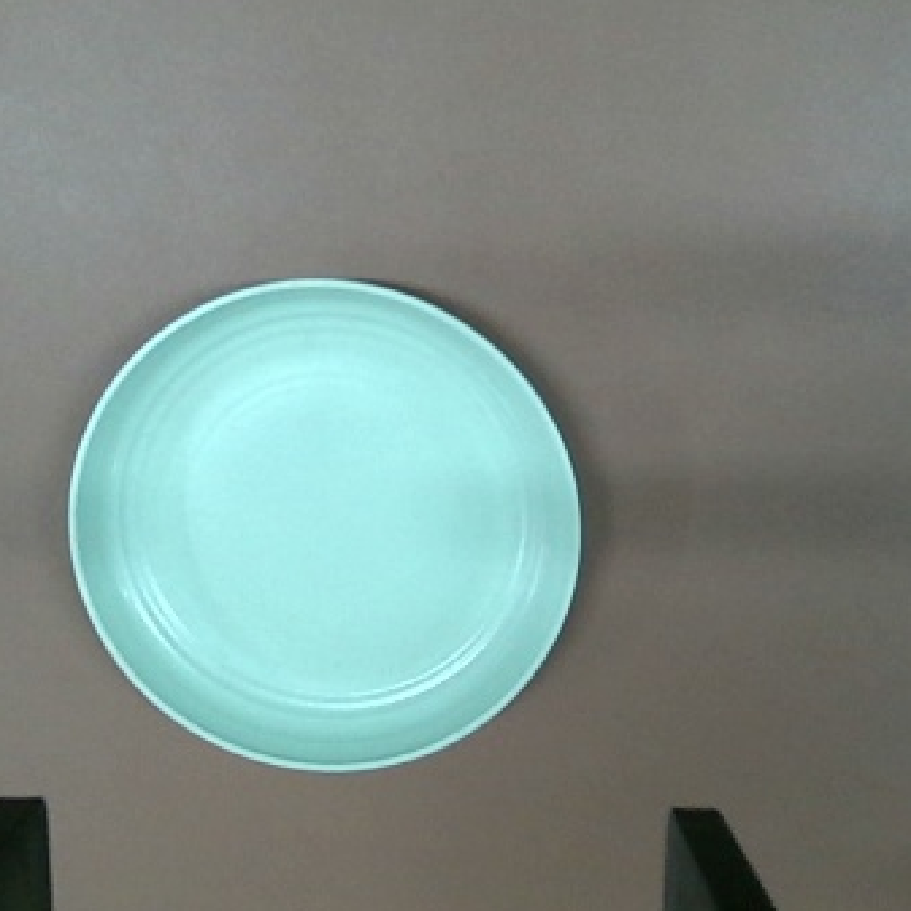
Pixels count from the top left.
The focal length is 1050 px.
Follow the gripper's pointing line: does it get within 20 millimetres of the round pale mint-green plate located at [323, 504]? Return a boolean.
false
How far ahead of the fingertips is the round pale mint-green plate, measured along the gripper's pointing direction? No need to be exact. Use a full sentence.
The forward distance from the fingertips along the approach axis to the round pale mint-green plate is 263 millimetres.
